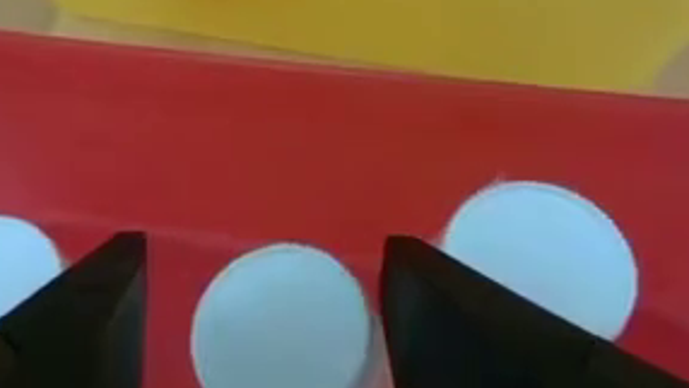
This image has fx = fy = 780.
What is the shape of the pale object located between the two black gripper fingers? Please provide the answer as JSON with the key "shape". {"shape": "round"}
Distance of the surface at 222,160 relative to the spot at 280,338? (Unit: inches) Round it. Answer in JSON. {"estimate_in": 2}
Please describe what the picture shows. The picture shows a close, slightly blurred view of three round, whitish objects against a red surface, with a yellow area at the top and two black gripper fingers in the lower part.
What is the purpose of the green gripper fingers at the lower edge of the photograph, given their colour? The gripper fingers are black, not green.
